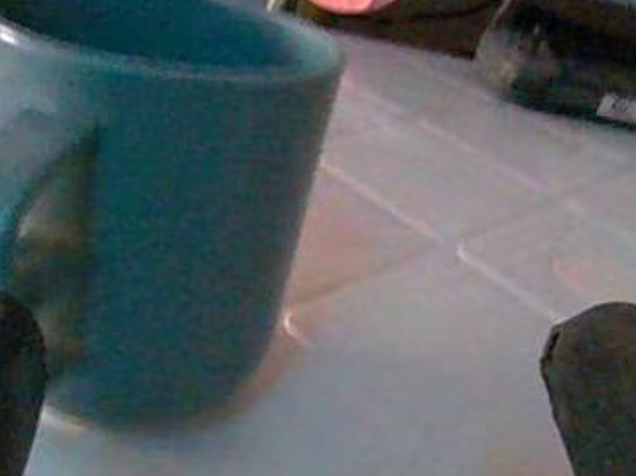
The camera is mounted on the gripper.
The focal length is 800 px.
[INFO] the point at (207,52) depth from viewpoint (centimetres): 20.5
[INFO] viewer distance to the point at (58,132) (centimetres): 13.6
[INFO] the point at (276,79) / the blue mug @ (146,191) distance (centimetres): 3.2
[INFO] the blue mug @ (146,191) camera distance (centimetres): 14.9
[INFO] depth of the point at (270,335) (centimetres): 19.6
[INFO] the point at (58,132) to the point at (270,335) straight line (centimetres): 8.1
